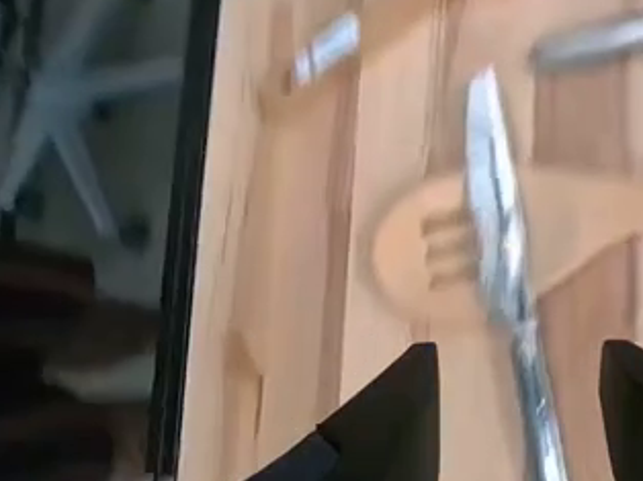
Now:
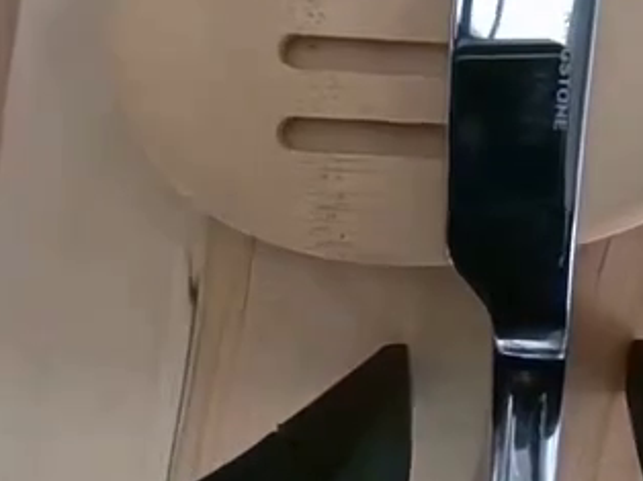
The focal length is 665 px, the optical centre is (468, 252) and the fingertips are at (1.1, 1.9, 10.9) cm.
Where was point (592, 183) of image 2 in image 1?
[533, 273]
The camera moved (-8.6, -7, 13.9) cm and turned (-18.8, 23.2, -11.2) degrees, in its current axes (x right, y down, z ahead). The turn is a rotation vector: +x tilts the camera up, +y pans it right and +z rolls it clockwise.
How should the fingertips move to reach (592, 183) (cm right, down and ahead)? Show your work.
Match in image 1: (533, 273)
Lens distortion: small
Corrected for the turn = (533, 273) rotated by (18.8, -23.2, 11.2) degrees = (270, 28)
Shift in x = 270 − 592 = -322 px
Pixels from centre = 270 − 468 = -198 px
Depth = (focal length × move right − pixels from centre × move ahead) ÷ shift = (665 × (-8.6) − (-198) × 13.9) ÷ (-322) = (-5719 − (-2752.2)) ÷ (-322) = -2966.8 ÷ (-322) = 9.2 cm
Right of the camera = (x − centre x) × depth ÷ focal length = (592 − 468) × 9.2 ÷ 665 = 1.7 cm
Down from the camera = (y − centre y) × depth ÷ focal length = (183 − 252) × 9.2 ÷ 665 = -1.0 cm
From the fingertips = (right, down, depth) − fingertips = (1.7, -1.0, 9.2) − (1.1, 1.9, 10.9) = (0.6, -2.9, -1.7) cm
Between the fingers? no
